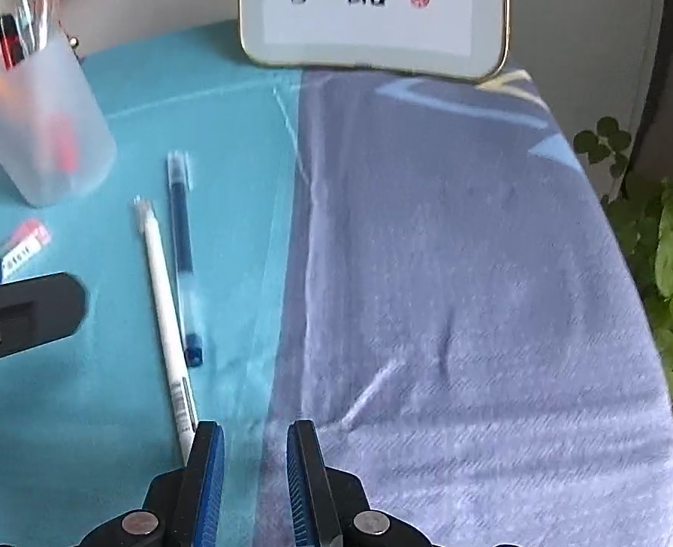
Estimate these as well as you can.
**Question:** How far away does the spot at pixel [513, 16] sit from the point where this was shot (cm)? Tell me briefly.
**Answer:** In camera coordinates, the spot at pixel [513, 16] has a depth of 56.8 cm.

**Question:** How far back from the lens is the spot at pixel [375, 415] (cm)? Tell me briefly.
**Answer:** The spot at pixel [375, 415] sits 14.5 cm from the camera.

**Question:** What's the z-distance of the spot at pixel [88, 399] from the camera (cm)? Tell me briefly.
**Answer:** Seen from the camera, the spot at pixel [88, 399] lies at a depth of 15.7 cm.

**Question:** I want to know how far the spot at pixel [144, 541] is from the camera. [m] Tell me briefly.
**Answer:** The spot at pixel [144, 541] is at a depth of 0.064 m.

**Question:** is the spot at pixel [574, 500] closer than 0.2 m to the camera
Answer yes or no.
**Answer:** yes

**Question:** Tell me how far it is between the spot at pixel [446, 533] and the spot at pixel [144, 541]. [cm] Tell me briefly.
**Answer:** distance from the spot at pixel [446, 533] to the spot at pixel [144, 541] is roughly 9.0 cm

